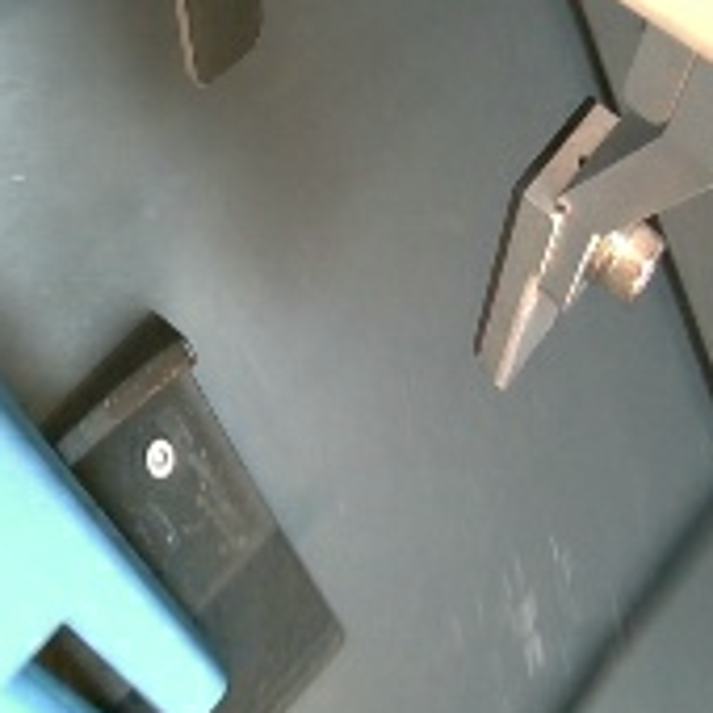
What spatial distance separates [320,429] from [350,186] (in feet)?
0.243

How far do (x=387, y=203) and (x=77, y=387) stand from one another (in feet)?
0.430

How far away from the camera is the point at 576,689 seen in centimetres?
32.8

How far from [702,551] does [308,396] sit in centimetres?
21.3

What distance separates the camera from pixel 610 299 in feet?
1.042

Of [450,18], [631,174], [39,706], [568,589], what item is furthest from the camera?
[568,589]

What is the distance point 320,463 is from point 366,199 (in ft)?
0.269

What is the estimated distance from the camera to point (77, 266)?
0.730ft

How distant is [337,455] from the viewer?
26.8 cm

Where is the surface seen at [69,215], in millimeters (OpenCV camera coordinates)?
(-100, -37, 220)

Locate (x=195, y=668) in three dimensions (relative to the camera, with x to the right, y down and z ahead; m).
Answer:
(-0.052, 0.075, 0.211)

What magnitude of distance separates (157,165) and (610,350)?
218 millimetres

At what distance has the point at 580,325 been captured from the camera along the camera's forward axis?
311 mm

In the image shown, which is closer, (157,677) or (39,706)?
(39,706)

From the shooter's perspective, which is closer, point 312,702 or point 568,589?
point 312,702

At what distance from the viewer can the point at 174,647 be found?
0.657 ft

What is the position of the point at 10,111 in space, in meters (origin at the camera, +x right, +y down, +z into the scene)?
(-0.117, -0.062, 0.209)

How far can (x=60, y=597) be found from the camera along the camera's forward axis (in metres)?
0.163

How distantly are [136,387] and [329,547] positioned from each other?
4.74 inches

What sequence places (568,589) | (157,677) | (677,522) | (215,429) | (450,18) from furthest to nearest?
1. (677,522)
2. (568,589)
3. (450,18)
4. (215,429)
5. (157,677)

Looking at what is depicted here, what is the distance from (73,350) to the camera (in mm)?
224

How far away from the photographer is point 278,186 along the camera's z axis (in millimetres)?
249

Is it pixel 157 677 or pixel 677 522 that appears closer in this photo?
pixel 157 677
